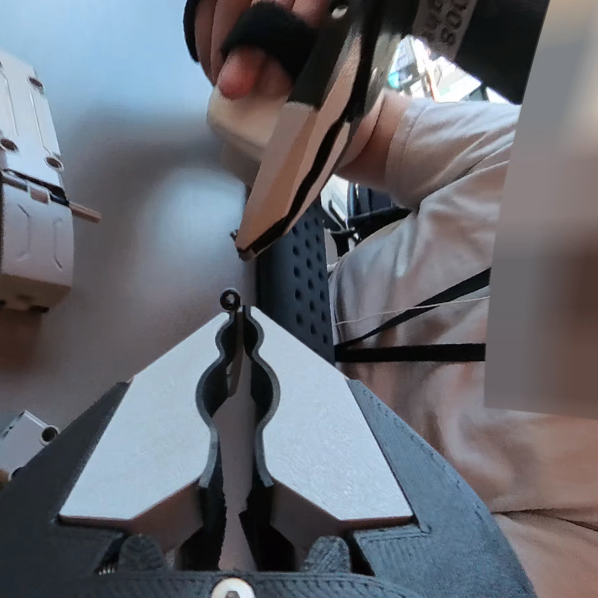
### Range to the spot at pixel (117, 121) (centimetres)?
approximately 21.3 cm

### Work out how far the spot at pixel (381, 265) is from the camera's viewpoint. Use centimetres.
approximately 43.0 cm

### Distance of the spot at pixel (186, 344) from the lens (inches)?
approximately 4.1 in

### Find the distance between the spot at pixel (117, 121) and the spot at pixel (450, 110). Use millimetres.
approximately 361 mm

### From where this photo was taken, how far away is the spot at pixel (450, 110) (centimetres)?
approximately 44.8 cm

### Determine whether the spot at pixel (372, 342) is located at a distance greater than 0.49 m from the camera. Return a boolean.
false

